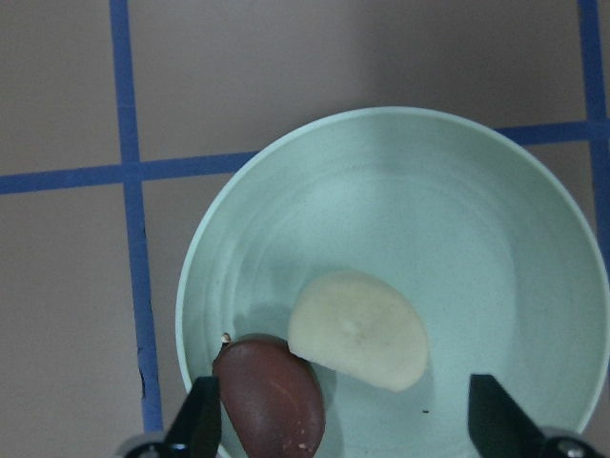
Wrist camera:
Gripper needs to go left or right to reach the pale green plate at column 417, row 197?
right

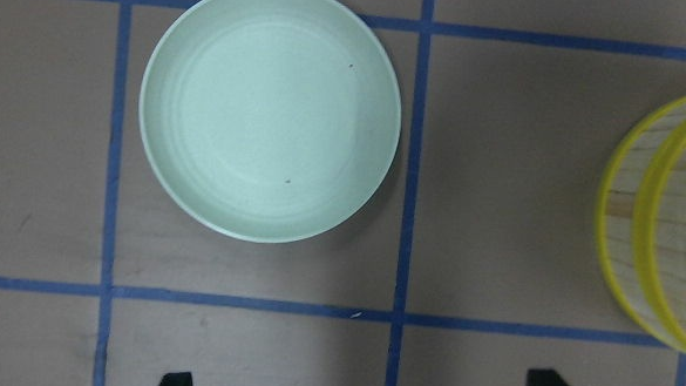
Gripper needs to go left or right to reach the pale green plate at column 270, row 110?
left

